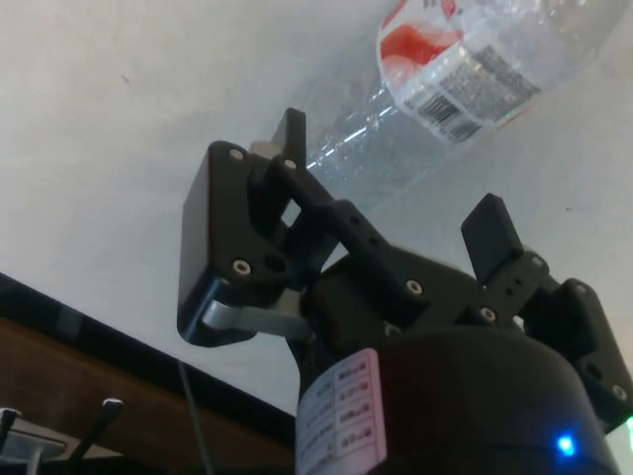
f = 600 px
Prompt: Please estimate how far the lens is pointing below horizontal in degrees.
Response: 34°

